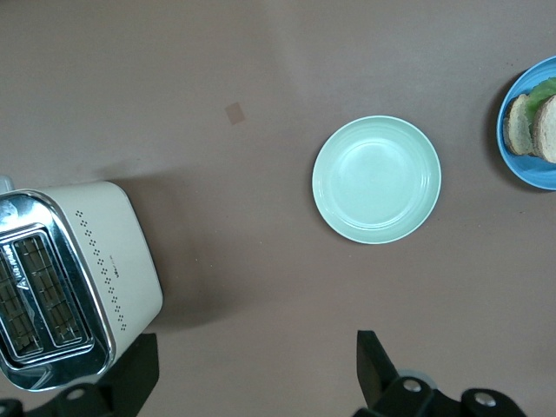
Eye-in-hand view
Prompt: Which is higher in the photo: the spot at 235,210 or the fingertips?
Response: The spot at 235,210 is higher in the photo.

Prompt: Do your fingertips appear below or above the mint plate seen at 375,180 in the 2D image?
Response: In the 2D image, the fingertips are below the mint plate seen at 375,180.

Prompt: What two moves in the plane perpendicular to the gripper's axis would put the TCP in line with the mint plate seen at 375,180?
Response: It's 16.1 cm to the right and 8.0 cm up in the gripper's frame.

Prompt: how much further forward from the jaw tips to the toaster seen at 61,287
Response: It's 23.4 cm.

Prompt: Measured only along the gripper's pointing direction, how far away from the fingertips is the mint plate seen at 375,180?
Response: Around 38.0 cm to go.

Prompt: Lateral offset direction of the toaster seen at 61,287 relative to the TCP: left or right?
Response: Left, as far as I can tell.

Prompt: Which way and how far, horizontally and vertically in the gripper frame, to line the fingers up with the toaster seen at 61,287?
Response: To center the toaster seen at 61,287 on the tool axis, the gripper moves 25.5 cm to the left and 5.0 cm down.

